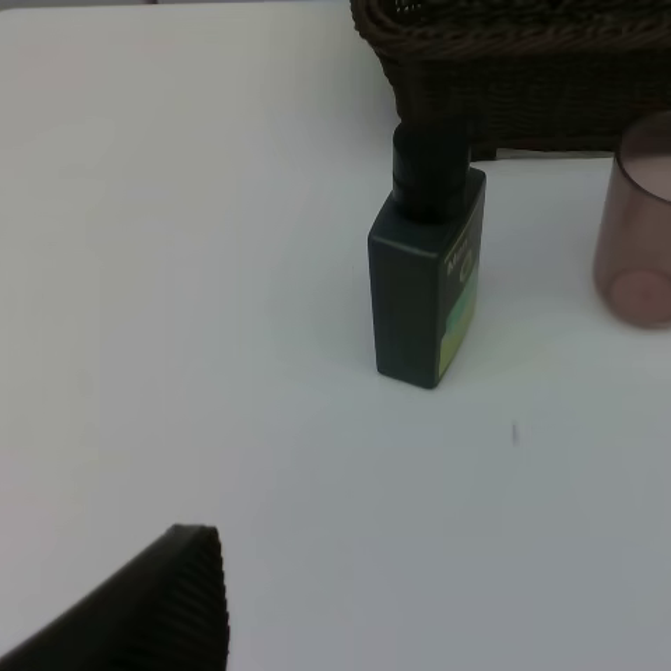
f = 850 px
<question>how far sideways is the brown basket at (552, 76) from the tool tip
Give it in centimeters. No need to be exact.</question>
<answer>Right: 6 centimeters.</answer>
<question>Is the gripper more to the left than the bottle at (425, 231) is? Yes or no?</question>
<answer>No.</answer>
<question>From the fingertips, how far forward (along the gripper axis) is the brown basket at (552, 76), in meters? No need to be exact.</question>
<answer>0.39 meters.</answer>
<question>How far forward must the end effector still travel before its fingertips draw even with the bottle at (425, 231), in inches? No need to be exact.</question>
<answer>9 inches.</answer>
